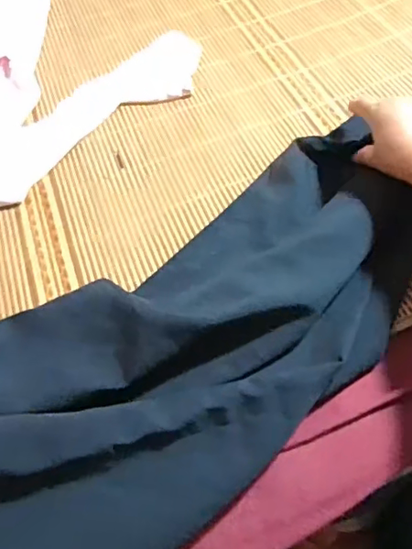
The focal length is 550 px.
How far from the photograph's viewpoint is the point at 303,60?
701 millimetres

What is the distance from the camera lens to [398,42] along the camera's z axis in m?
0.699

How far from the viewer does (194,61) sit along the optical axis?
70.9cm

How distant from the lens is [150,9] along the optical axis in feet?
2.568

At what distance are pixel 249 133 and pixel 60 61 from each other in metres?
0.294

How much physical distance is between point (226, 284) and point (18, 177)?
0.295 m

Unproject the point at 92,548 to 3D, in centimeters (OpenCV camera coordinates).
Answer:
(-7.8, 18.3, 40.5)

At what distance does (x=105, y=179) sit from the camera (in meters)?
0.615

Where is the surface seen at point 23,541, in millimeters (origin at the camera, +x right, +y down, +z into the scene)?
(-124, 176, 400)

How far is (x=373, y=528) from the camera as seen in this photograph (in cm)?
51.4

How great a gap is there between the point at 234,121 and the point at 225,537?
17.34 inches

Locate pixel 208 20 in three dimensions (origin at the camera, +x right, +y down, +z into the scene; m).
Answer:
(0.003, -0.377, 0.766)

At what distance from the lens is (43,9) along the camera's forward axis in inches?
31.55

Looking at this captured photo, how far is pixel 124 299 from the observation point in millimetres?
461

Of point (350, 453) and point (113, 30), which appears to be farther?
point (113, 30)

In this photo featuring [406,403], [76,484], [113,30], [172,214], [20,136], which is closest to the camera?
[76,484]

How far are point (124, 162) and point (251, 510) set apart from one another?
37.8cm

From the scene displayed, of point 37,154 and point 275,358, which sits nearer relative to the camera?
point 275,358

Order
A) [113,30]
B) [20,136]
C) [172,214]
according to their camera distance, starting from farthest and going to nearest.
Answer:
[113,30]
[20,136]
[172,214]

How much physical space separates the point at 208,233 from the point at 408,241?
0.193m

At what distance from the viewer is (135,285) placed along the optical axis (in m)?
0.544

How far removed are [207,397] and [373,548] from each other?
0.215 metres
